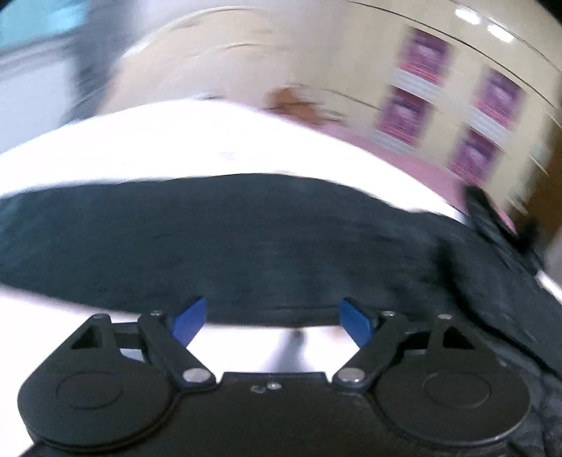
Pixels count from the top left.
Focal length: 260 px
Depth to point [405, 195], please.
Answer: Approximately 424mm.
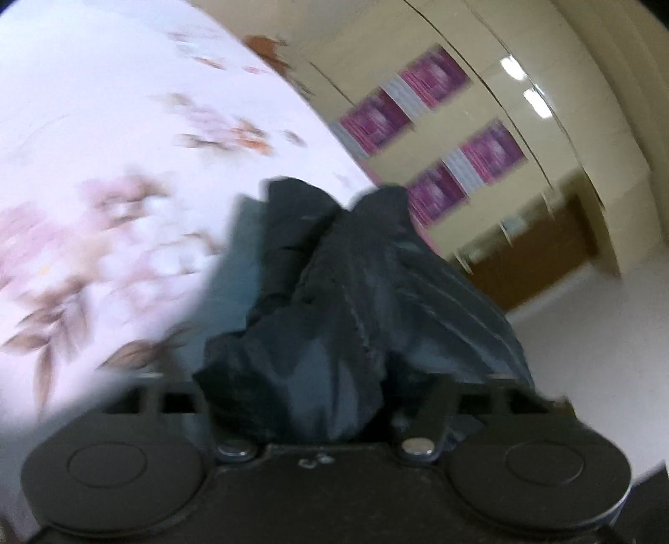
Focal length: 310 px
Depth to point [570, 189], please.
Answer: Approximately 2226mm.
